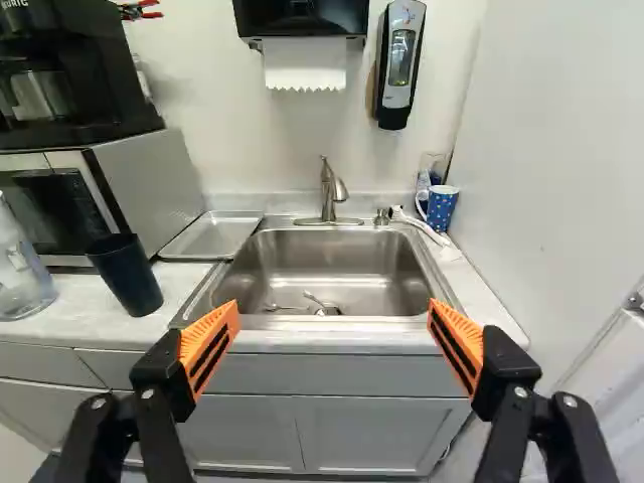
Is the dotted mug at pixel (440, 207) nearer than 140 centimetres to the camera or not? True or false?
true
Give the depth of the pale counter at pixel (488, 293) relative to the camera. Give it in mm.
Estimated at 536 millimetres.
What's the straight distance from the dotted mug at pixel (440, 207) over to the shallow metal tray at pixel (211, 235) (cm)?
Roughly 72.3 centimetres.
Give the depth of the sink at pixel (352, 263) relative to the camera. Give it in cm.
The sink at pixel (352, 263) sits about 83.6 centimetres away.
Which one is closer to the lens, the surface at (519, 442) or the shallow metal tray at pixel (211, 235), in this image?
I'd say the surface at (519, 442).
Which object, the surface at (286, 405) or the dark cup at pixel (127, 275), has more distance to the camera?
I think the surface at (286, 405).
